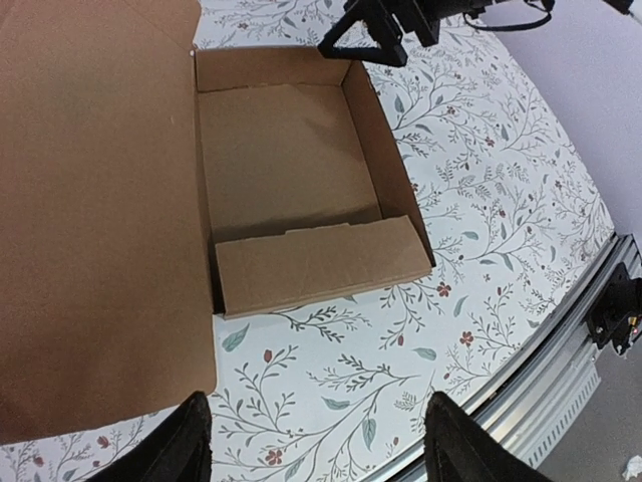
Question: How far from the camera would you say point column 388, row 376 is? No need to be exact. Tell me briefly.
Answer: Its depth is about 12 inches.

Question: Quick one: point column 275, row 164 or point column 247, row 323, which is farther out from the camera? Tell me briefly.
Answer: Point column 275, row 164 is more distant.

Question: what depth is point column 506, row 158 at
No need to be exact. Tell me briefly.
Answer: 18 inches, roughly.

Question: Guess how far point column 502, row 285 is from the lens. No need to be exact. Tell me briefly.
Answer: Somewhere near 15 inches.

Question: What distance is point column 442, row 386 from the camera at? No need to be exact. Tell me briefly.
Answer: Depth: 13 inches.

